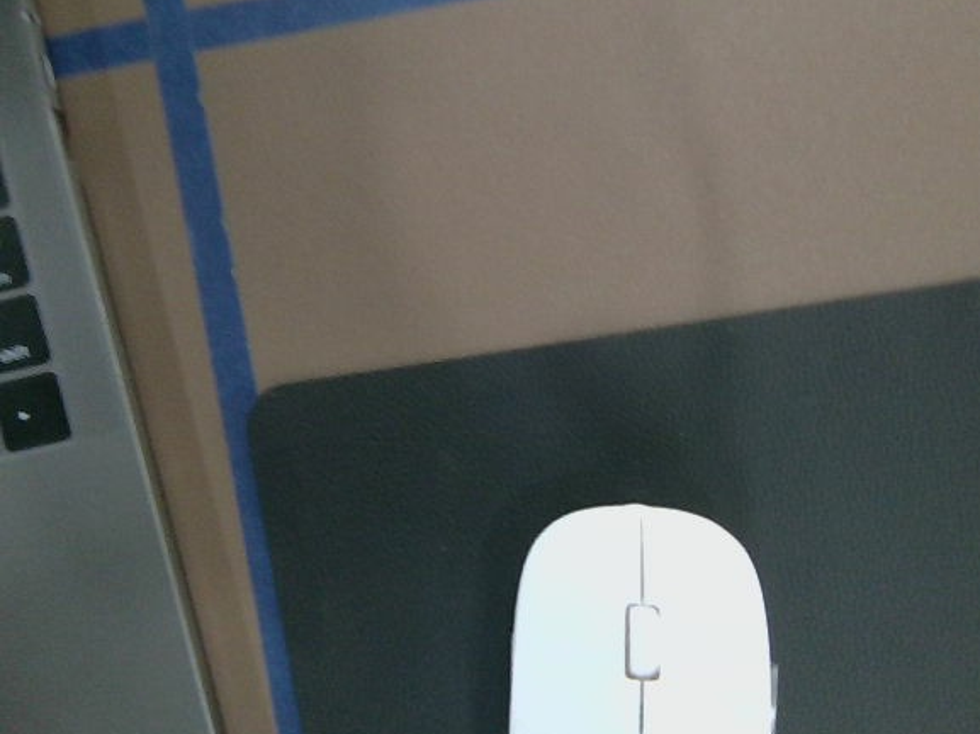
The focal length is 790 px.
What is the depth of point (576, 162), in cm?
19.1
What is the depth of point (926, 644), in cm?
19.3
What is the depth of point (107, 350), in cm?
19.2
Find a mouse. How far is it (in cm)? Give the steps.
Position in the image: (639, 663)
Opposite edges: (512, 638), (768, 638)
Apparent size = 768 − 512 = 256 px
Real size ≈ 5.6 cm
Distance from the camera = focal length × real size ÷ apparent size = 790 × 5.6 ÷ 256 = 17.3 cm
